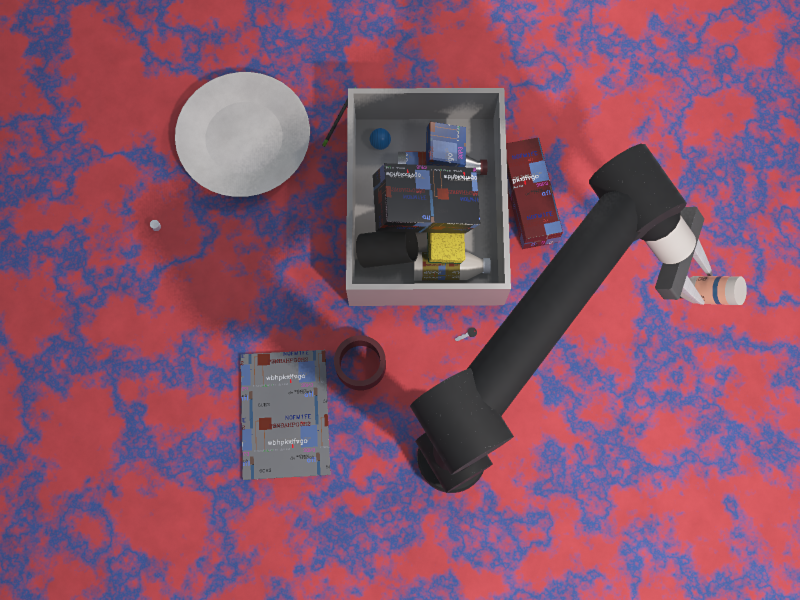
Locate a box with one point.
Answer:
[425,198]

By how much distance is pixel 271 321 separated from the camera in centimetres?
195.0

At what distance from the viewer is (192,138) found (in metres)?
2.033

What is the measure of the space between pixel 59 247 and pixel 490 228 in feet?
2.782

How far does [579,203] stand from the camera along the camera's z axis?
2.011 m

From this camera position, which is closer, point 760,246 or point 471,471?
point 471,471

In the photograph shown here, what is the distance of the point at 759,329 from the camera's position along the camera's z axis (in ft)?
6.383

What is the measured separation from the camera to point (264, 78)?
6.747 feet

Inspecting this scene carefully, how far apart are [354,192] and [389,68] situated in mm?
297

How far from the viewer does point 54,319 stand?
1.950 metres

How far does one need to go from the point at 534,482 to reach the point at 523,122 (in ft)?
2.367

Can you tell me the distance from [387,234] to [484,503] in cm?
52.9

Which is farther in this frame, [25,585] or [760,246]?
[760,246]

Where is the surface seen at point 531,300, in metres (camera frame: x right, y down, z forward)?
(0.177, 0.001, 1.366)

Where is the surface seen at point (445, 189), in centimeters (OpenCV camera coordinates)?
(8.2, -20.0, 183.2)

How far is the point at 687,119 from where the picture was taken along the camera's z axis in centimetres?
205.7

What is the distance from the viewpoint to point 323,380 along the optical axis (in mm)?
1911

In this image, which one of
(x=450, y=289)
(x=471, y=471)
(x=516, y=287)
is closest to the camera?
(x=471, y=471)
